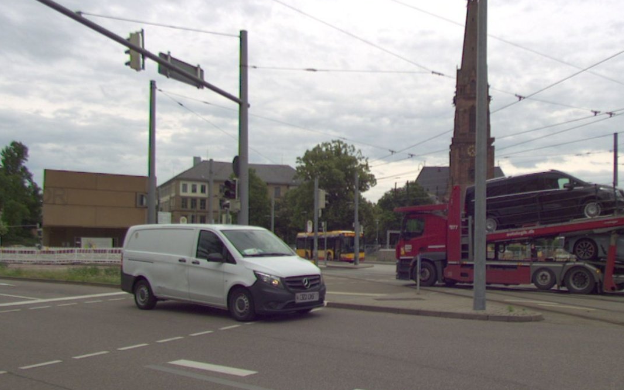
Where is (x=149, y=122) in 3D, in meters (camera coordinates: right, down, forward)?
(-5.78, -2.51, 22.16)

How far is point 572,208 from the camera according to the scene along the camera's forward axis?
695 inches

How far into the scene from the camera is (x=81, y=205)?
53.7 metres

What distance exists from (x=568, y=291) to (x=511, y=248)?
3839 mm

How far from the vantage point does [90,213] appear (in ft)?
177

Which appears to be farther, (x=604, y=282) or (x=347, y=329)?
(x=604, y=282)

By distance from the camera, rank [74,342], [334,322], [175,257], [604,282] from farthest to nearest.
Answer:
[604,282]
[175,257]
[334,322]
[74,342]

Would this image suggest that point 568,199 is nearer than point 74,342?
No

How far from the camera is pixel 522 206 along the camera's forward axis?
733 inches

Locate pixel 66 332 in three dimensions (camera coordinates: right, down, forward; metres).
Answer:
(-4.14, 2.29, 10.32)

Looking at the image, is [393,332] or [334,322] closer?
[393,332]

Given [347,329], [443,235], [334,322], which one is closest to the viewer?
[347,329]

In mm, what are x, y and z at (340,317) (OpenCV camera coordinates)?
(591, 2410, 11741)

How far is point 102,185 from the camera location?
5452 centimetres

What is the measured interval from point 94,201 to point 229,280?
46187 mm

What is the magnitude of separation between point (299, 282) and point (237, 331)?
2.27 meters

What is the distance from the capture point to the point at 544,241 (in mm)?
18211

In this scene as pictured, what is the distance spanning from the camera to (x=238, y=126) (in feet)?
54.8

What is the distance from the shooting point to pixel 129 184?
182 feet

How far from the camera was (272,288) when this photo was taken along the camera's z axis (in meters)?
11.5

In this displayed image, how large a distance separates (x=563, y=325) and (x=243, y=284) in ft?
19.5

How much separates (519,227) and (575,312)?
7.60m

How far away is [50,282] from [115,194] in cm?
3419
